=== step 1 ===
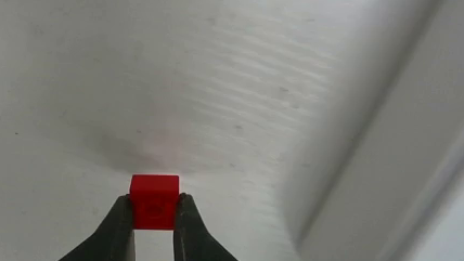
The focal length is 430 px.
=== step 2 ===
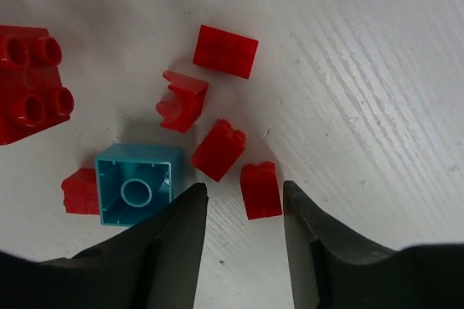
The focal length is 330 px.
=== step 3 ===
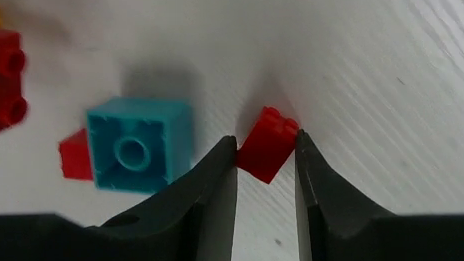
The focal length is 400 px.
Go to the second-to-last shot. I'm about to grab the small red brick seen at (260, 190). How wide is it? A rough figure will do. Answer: 16 millimeters
